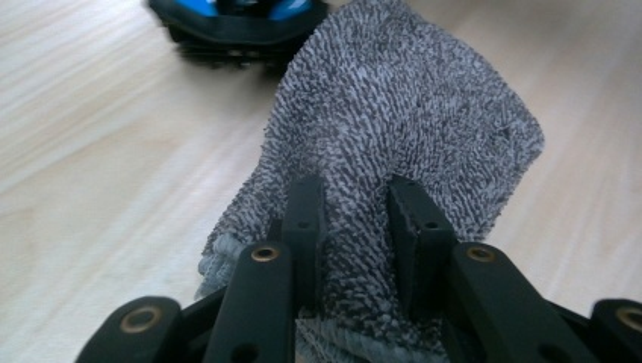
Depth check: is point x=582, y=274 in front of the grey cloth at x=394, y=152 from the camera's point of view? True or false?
False.
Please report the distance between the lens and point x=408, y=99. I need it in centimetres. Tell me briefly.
Looking through the camera, point x=408, y=99 is about 9.9cm away.
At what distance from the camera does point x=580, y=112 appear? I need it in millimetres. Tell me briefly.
Along the camera's viewing axis, point x=580, y=112 is 176mm out.
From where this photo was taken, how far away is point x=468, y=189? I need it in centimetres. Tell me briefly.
Point x=468, y=189 has a depth from the camera of 9.8cm.
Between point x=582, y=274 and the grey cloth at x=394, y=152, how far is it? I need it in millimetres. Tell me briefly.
The straight-line distance between the grey cloth at x=394, y=152 and point x=582, y=274 is 117mm.
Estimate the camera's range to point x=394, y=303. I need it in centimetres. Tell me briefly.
In camera coordinates, point x=394, y=303 has a depth of 7.9cm.
